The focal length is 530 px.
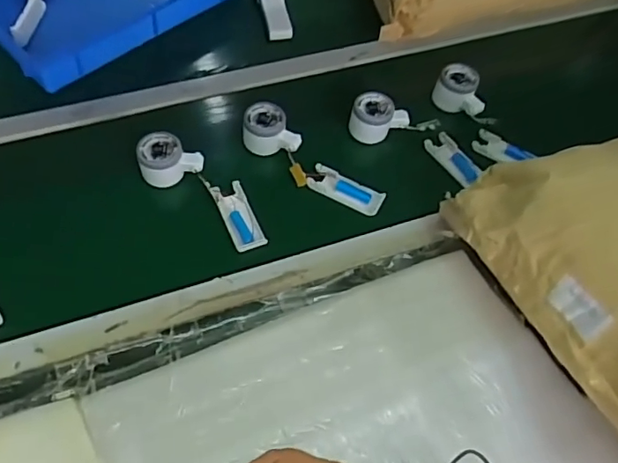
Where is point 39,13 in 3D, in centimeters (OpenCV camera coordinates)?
(-44.2, -35.8, 83.5)

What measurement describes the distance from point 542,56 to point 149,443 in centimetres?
121.7

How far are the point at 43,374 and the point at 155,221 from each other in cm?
24.7

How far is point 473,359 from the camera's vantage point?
62.6 centimetres

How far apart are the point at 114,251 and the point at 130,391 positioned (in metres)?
0.205

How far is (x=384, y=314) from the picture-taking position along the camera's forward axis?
63.5cm

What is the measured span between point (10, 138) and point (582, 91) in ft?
3.787

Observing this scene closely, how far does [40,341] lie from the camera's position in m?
0.574

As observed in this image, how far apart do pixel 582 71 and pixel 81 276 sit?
44.63 inches

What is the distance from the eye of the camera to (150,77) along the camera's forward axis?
923mm

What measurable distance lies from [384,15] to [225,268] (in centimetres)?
49.2

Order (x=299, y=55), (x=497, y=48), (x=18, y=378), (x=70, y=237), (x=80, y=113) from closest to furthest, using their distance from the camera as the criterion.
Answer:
(x=18, y=378) → (x=70, y=237) → (x=80, y=113) → (x=299, y=55) → (x=497, y=48)

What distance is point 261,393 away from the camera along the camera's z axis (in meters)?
0.565

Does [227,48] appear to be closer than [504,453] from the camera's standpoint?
No

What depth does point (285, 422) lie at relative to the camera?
557mm

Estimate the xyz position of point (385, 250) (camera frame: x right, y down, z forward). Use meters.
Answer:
(0.098, 0.024, 0.685)

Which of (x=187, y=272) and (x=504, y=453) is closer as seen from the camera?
(x=504, y=453)

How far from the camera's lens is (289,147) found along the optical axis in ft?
2.418

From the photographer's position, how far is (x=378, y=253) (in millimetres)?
685

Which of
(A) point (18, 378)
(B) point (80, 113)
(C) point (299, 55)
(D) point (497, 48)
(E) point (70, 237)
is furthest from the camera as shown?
(D) point (497, 48)

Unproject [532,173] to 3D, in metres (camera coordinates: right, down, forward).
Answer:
(0.248, -0.064, 0.602)

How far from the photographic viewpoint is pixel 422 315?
63.9cm

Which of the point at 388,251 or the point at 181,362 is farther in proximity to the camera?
the point at 388,251
